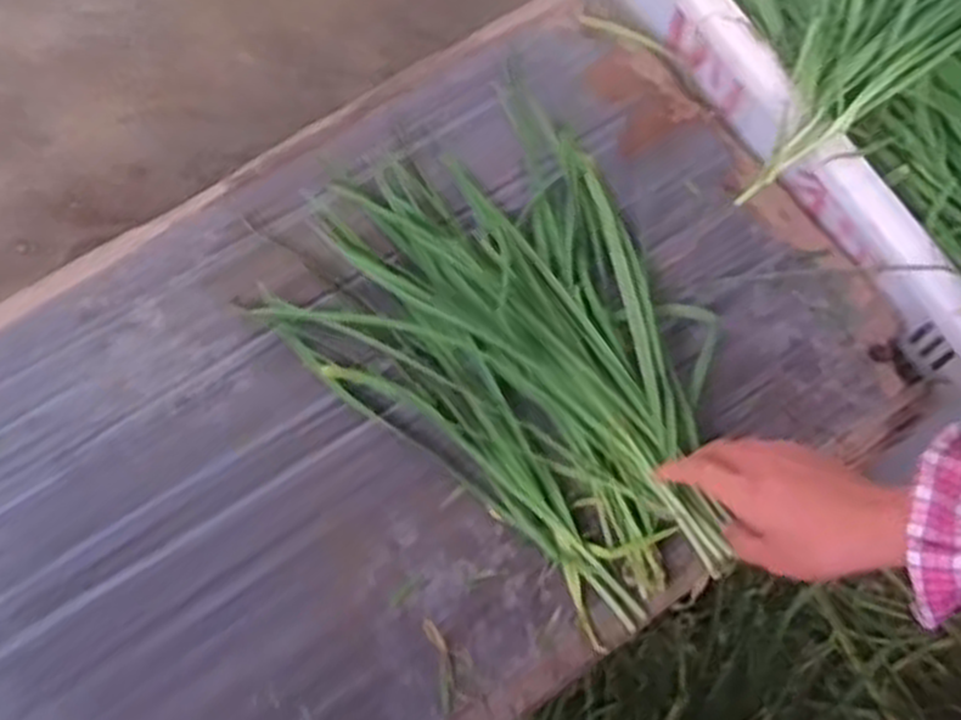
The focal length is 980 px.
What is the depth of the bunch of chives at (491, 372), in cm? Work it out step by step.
Endpoints: (336, 185), (728, 563)
Actual size ≈ 35.6 cm
Size in the image = √((728 - 336)² + (563 - 185)²) = 545 px
Distance = focal length · actual size / size in the image = 980 · 35.6 / 545 = 64.0 cm
